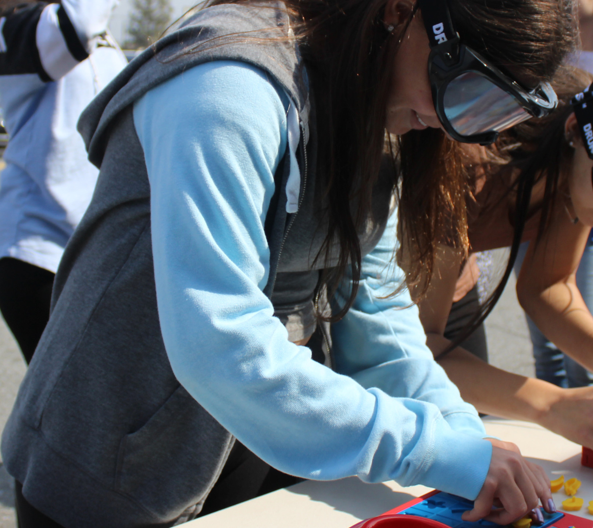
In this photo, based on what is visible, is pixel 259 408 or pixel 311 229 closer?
pixel 259 408

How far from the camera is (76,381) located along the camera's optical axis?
1.05 m

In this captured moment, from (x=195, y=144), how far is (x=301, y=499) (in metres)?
0.59

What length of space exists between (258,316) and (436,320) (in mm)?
789

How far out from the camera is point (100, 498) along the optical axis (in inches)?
43.0

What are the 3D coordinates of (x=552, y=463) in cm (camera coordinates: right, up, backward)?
(42, -32, -133)

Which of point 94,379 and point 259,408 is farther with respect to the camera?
point 94,379

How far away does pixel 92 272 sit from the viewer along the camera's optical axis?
3.42 ft

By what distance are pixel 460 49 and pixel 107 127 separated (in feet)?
1.45

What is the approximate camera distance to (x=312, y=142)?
0.98m

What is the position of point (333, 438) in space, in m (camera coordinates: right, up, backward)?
(0.04, -0.18, -0.86)

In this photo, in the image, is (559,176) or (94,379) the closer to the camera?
(94,379)

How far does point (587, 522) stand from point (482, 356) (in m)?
1.20

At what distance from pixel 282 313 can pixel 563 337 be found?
749mm

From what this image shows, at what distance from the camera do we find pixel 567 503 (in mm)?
1151

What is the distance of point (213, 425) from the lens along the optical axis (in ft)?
3.48

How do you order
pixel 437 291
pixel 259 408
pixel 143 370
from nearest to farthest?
pixel 259 408
pixel 143 370
pixel 437 291

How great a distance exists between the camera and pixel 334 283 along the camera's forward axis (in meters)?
1.17

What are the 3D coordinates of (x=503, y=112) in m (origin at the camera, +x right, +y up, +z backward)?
(0.26, 0.19, -1.02)

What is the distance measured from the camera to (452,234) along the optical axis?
4.64 feet

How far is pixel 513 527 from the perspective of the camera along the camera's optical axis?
39.5 inches

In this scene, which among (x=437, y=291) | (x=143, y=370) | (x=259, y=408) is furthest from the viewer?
(x=437, y=291)

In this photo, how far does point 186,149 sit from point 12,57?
128cm
